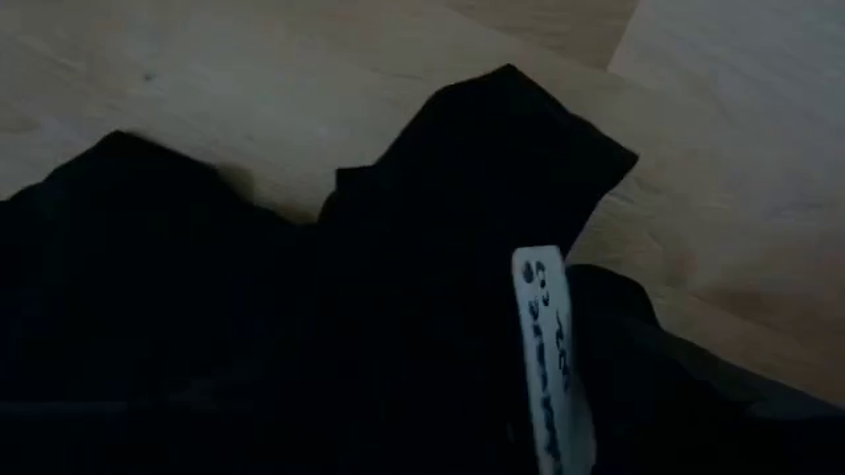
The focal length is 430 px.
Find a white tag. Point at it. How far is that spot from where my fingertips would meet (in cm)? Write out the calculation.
Where the fingertips would meet: at (469, 312), depth ~ 10.9 cm
White tag: at (561, 420), depth ~ 9.5 cm
Forward = object depth - fingertip depth = 9.5 - 10.9 = -1.4 cm
Right of the fingertips ~ 1.9 cm
Down from the fingertips ~ 2.2 cm
Distance = sqrt(forward**2 + right**2 + down**2) = sqrt((-1.4)**2 + 1.9**2 + 2.2**2) = 3.2 cm
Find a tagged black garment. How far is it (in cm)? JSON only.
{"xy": [350, 297], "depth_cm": 10.2}
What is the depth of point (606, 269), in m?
0.113
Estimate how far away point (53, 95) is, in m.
0.125
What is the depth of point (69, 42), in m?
0.121
